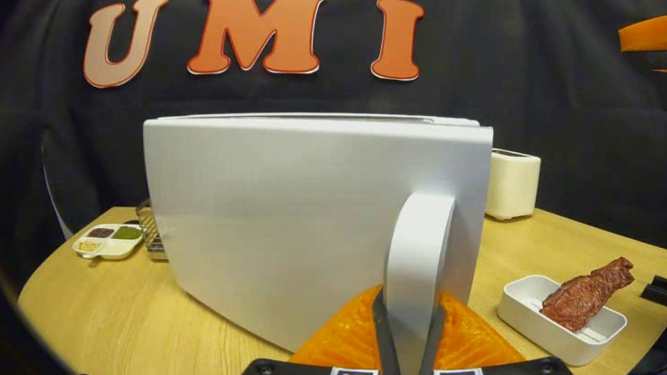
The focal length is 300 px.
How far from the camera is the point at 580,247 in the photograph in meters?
0.392

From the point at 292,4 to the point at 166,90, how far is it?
17.15 inches

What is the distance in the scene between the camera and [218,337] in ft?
0.901

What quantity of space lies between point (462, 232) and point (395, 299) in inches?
1.87

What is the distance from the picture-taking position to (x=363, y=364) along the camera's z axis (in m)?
0.078

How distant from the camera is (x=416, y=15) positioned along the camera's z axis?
29.34 inches

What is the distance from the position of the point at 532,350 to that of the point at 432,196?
255 millimetres

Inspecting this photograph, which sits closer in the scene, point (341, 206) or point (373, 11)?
point (341, 206)

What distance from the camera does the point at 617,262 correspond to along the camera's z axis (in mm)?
206

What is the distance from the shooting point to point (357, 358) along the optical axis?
0.270ft

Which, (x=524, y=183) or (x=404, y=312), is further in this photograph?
(x=524, y=183)

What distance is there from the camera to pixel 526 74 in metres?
0.893

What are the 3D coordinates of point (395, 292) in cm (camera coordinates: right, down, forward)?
(2.3, 4.8, 10.7)

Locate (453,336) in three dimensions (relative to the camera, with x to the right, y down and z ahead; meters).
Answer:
(0.040, 0.064, 0.087)

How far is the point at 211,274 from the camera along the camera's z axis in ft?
0.797

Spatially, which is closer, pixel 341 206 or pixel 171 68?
pixel 341 206

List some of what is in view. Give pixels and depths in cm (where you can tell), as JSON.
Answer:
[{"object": "door handle", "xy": [416, 258], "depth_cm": 10.2}, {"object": "microwave door", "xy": [294, 222]}, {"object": "small divided dish", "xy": [109, 240]}, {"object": "food", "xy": [589, 285], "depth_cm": 20.8}, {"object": "shallow white tray", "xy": [547, 326], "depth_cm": 19.2}, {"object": "wooden table", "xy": [121, 340]}]

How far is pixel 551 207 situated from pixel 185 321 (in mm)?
1160
